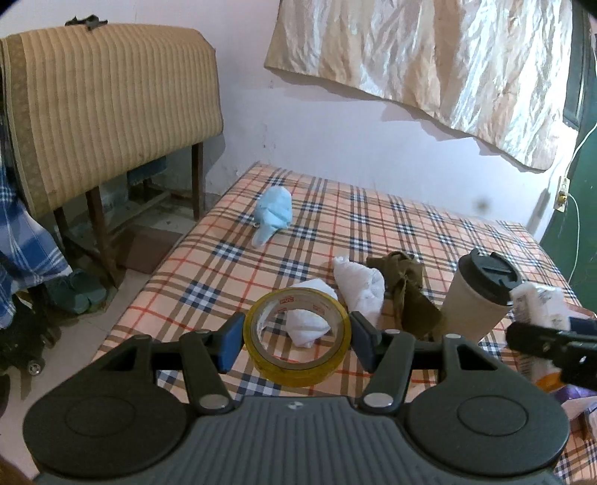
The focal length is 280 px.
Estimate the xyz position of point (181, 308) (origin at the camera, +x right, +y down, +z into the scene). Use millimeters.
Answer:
(-135, 60, 296)

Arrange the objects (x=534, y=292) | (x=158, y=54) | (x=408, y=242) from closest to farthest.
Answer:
(x=534, y=292)
(x=408, y=242)
(x=158, y=54)

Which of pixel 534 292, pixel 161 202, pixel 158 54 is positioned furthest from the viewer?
pixel 161 202

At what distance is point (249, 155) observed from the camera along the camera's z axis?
114.2 cm

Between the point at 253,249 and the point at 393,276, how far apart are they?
0.21m

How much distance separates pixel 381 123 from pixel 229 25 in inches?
29.38

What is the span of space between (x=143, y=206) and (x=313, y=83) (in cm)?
86.7

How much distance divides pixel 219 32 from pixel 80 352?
127.3 centimetres

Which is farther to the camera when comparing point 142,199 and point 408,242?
point 142,199

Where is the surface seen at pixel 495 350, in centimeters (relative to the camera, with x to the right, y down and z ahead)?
(27.7, 13.3, 30.4)

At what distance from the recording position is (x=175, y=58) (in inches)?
24.62

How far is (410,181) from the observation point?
1.06m

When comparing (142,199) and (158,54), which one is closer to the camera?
(158,54)

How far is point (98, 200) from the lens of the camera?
63.2 centimetres

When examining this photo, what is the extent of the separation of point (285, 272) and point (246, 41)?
101.2 centimetres

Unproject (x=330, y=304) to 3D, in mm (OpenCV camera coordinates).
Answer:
(17, 26, 148)

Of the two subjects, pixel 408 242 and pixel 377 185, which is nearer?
pixel 408 242

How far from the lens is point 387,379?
0.07m

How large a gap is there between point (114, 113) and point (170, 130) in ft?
0.70

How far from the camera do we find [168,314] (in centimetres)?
28.4

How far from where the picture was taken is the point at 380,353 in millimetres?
97

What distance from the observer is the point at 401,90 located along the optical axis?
0.86m

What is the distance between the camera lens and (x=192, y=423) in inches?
2.04
